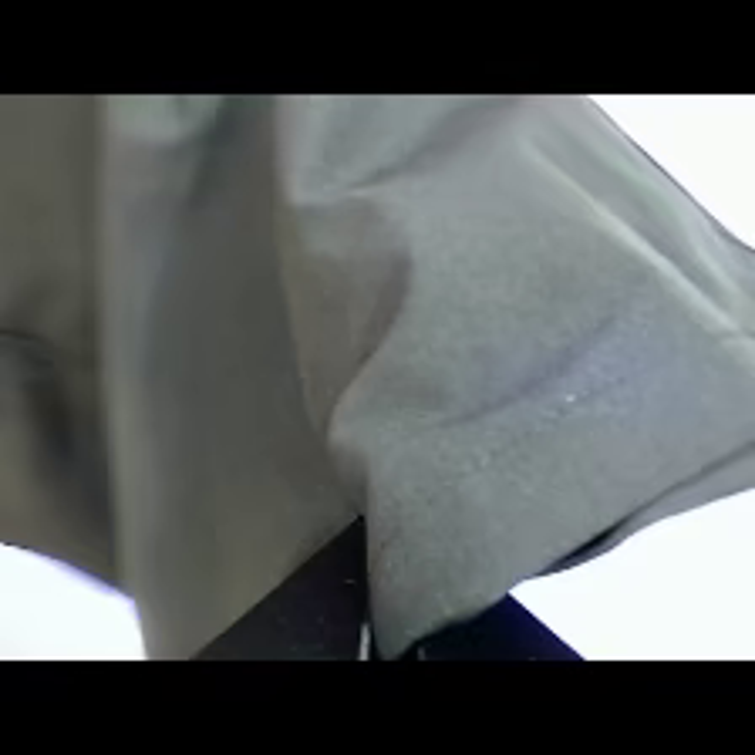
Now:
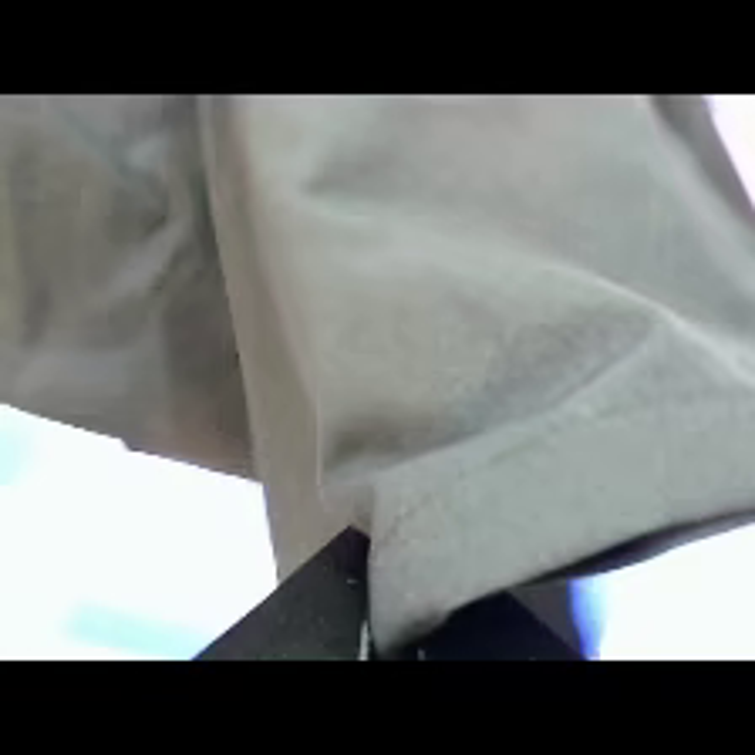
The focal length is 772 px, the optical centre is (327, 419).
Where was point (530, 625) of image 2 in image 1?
on the gripper
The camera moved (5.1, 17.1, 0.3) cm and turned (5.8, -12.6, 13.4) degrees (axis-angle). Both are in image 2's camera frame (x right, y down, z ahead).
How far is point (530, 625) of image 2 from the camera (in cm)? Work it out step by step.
Same point in image 1: it moves with the camera, so can't triangulate
Depth ≈ 11.3 cm
